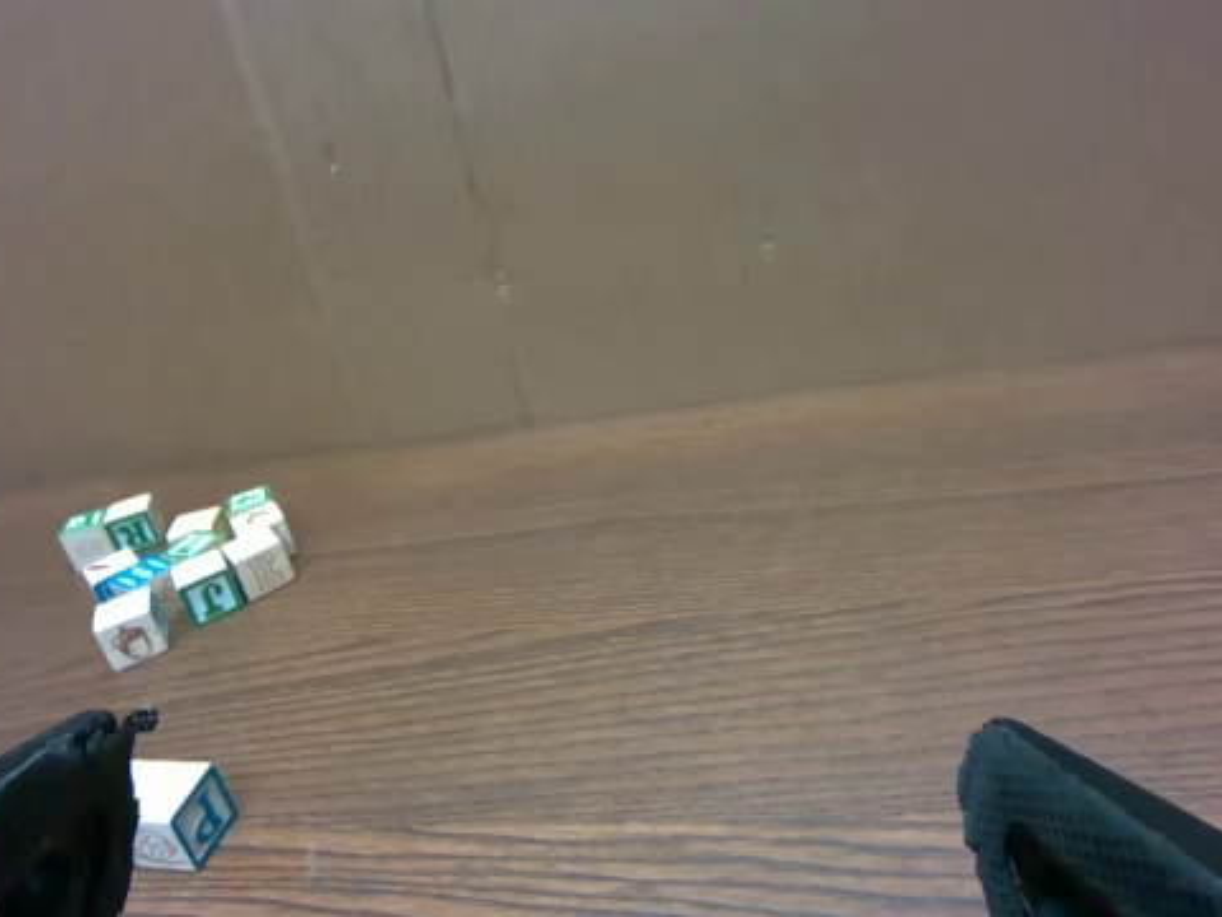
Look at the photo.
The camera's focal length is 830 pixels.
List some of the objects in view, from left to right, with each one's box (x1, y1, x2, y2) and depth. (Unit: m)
- white letter block: [59, 509, 115, 571]; 0.581 m
- white letter block: [92, 588, 171, 670]; 0.456 m
- white letter block: [102, 494, 163, 550]; 0.589 m
- white letter block: [130, 759, 237, 871]; 0.321 m
- white letter block: [165, 507, 232, 543]; 0.550 m
- white letter block: [171, 532, 244, 627]; 0.483 m
- white letter block: [221, 527, 295, 601]; 0.498 m
- white letter block: [229, 502, 298, 555]; 0.535 m

